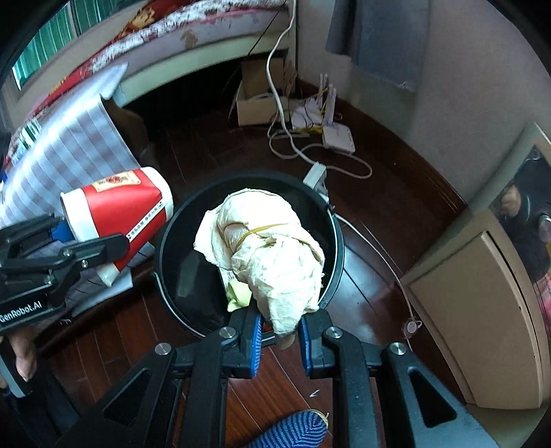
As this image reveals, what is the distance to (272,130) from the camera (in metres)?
0.713

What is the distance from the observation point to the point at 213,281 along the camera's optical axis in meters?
0.396

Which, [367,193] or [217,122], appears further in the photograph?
[217,122]

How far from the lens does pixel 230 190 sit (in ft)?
1.016

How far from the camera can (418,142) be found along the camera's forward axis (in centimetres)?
52.4

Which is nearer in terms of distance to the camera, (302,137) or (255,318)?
(255,318)

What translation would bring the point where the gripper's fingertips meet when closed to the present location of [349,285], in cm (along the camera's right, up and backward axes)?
(16.4, -7.4, -32.5)

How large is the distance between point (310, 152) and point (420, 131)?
0.381 m

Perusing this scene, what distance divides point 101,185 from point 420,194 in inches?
29.79

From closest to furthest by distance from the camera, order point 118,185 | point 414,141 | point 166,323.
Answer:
point 118,185 < point 166,323 < point 414,141

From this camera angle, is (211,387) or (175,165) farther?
(175,165)

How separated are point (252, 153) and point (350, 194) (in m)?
0.345

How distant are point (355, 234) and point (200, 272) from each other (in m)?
0.376

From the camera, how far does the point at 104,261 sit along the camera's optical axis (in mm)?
99

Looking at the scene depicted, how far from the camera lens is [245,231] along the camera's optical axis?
0.116 m

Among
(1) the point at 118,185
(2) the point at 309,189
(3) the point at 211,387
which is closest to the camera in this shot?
(3) the point at 211,387

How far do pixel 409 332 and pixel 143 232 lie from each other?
511 mm

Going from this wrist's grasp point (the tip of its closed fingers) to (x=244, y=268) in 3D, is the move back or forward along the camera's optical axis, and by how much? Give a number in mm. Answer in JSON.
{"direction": "back", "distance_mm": 26}

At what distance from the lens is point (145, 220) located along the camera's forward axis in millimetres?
129

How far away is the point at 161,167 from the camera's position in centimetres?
67.3

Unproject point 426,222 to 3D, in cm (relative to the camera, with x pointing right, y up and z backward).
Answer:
(44.9, 4.6, -52.0)

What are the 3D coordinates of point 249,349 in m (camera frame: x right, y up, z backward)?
(-0.010, -0.041, -0.070)

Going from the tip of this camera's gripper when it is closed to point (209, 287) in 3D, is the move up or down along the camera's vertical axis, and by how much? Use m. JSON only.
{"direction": "down", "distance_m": 0.057}

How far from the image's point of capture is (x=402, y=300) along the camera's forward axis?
426 mm

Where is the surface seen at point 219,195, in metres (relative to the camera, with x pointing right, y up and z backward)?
(-0.089, 0.063, -0.310)

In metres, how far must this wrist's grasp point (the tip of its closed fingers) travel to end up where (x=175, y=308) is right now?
0.152

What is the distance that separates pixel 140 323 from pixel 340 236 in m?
0.513
